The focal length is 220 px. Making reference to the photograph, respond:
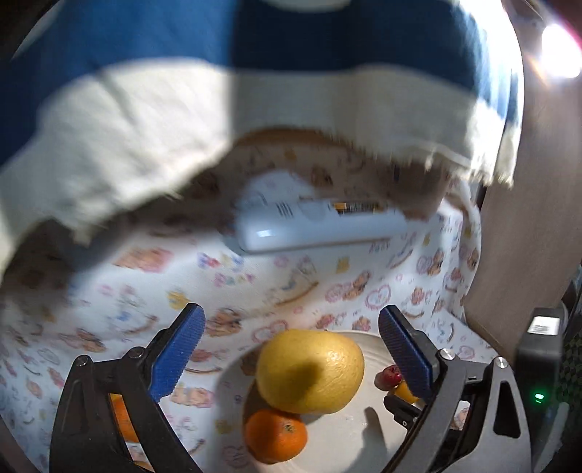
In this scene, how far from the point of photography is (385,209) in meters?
0.174

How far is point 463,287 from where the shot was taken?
277mm

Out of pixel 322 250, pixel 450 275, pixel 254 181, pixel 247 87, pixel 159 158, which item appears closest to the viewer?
pixel 159 158

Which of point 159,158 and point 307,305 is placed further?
point 307,305

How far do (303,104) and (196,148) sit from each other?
11.2cm

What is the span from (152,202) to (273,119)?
144mm

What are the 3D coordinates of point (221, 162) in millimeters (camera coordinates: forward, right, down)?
(228, -76, -89)

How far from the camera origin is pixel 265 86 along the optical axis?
5.28 inches

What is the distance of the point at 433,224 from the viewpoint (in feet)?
0.749

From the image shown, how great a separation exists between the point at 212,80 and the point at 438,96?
11.6 cm

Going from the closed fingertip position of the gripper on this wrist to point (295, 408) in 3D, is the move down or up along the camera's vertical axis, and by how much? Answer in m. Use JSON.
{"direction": "down", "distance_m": 0.084}

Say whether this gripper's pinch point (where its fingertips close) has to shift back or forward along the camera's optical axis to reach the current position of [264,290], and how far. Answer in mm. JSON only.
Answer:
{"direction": "forward", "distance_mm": 33}

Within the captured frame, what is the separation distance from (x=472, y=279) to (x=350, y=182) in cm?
24.9

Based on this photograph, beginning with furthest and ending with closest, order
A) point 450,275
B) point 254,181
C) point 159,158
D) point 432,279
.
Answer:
point 450,275
point 432,279
point 254,181
point 159,158

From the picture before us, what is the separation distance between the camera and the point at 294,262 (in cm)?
16.3

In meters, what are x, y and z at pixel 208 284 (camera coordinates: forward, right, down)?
(0.144, -0.056, 0.028)

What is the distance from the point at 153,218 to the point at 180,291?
0.284 ft

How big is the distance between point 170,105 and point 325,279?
6.54 inches

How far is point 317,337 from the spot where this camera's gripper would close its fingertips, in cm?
4.7

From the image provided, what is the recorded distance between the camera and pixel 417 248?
0.767 ft

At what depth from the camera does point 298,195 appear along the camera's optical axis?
230 millimetres

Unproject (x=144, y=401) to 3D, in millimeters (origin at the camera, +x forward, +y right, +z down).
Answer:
(43, -44, 47)

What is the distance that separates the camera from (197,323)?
9.9 centimetres

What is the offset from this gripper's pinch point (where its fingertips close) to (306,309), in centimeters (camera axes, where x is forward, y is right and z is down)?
(6.9, 1.5, 2.6)

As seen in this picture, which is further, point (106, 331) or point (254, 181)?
point (254, 181)

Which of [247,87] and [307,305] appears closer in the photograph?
[247,87]

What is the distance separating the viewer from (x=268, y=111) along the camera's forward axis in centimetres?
14.9
